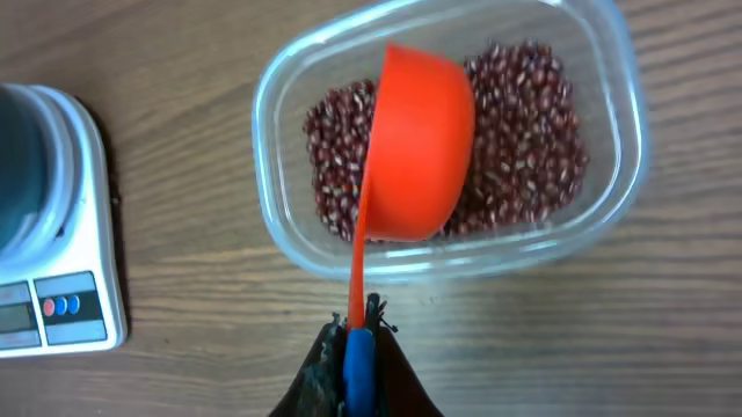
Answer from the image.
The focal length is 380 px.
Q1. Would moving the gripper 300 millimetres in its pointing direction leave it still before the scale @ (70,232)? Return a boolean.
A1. false

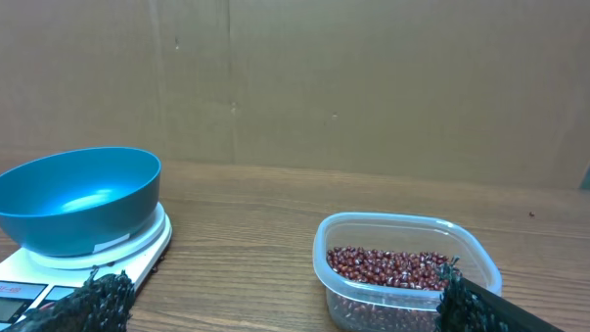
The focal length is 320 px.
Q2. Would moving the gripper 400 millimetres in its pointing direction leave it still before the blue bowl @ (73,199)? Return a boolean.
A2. false

